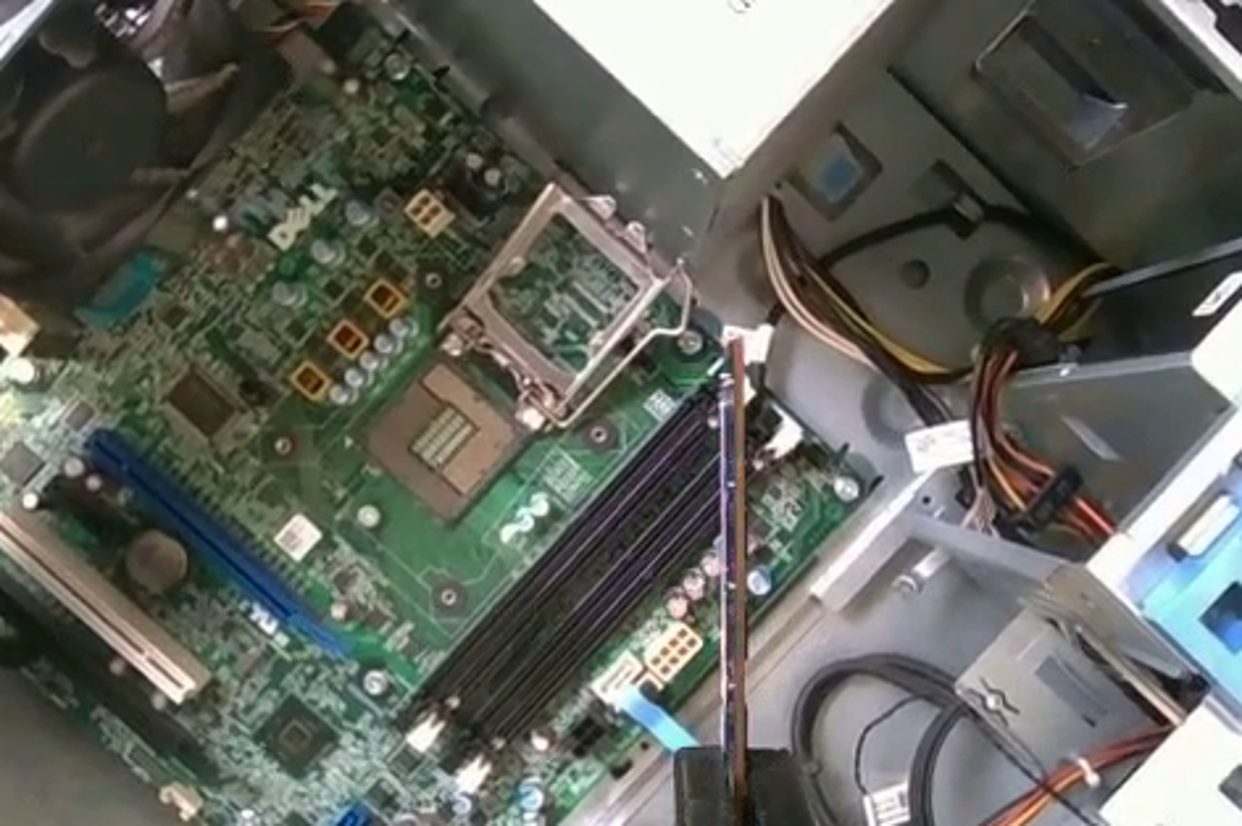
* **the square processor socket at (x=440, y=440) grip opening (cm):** 4.0
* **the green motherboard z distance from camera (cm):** 34.5
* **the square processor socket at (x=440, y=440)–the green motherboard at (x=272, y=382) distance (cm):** 5.9
